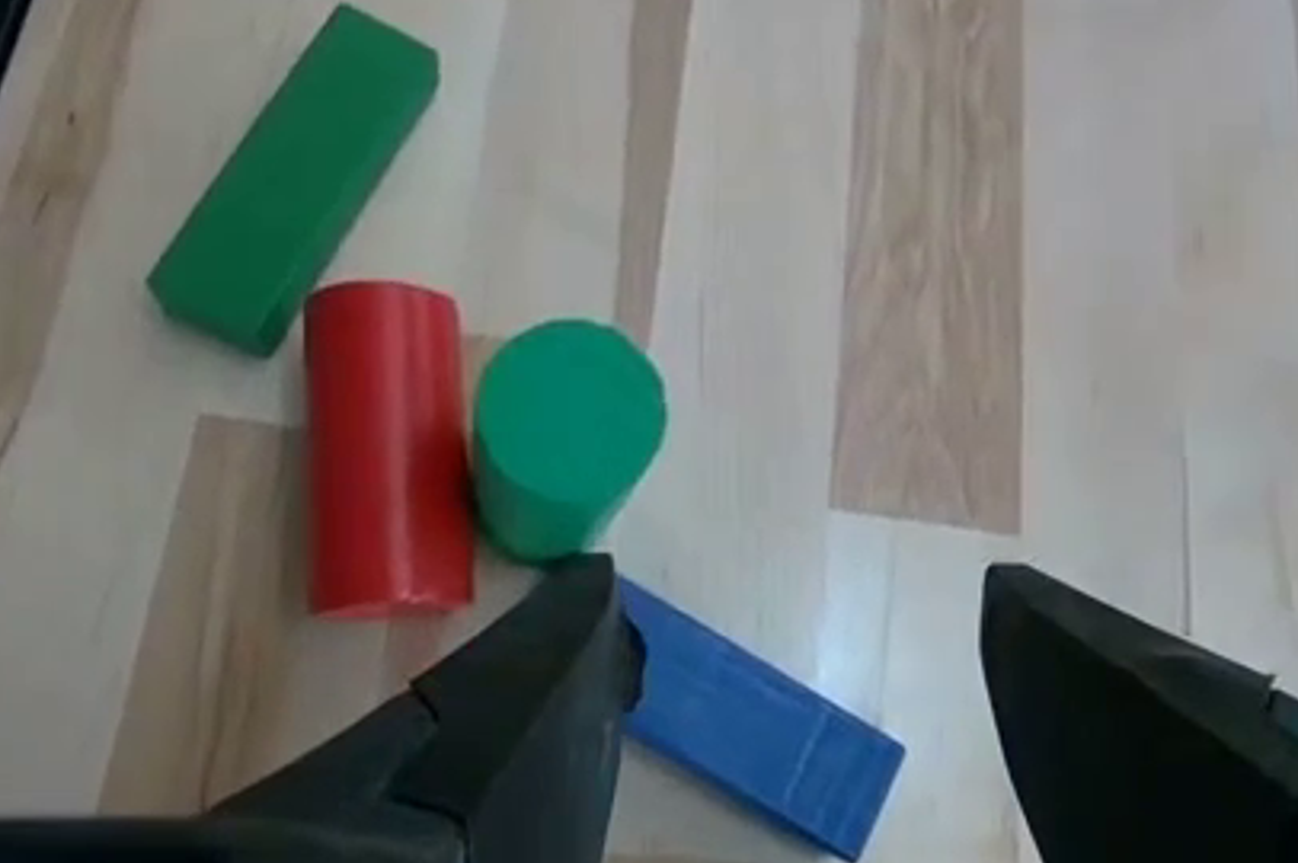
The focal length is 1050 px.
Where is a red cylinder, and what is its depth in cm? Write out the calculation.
Pixel: (394, 541)
Edges: (384, 281), (393, 610)
Size in the image = sqrt((393 - 384)^2 + (610 - 281)^2) = 329 px
Physical size ≈ 6.0 cm
Depth = focal length * physical size / size in the image = 1050 * 6.0 / 329 = 19.1 cm
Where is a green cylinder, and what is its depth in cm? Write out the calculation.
Pixel: (573, 401)
Edges: (474, 441), (660, 441)
Size in the image = 660 - 474 = 186 px
Physical size ≈ 2.8 cm
Depth = focal length * physical size / size in the image = 1050 * 2.8 / 186 = 15.8 cm
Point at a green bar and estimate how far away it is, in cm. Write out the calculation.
Pixel: (238, 270)
Edges: (242, 146), (353, 215)
Size in the image = sqrt((353 - 242)^2 + (215 - 146)^2) = 131 px
Physical size ≈ 2.5 cm
Depth = focal length * physical size / size in the image = 1050 * 2.5 / 131 = 20.0 cm
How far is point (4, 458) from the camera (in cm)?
19.4
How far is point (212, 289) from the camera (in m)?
0.198
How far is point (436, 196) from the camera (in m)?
0.228
